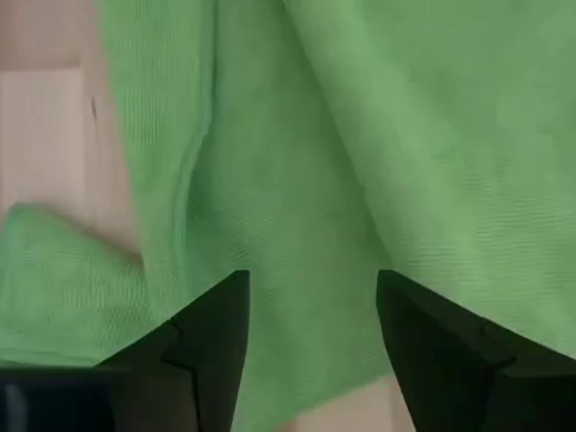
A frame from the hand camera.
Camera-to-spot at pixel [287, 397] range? Around 17.9 cm
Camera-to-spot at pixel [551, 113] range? Around 17.4 cm
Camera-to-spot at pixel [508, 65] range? Around 17.5 cm
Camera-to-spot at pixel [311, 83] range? Around 17.8 cm
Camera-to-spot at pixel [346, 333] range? Around 17.7 cm
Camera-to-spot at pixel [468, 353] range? Around 6.5 cm
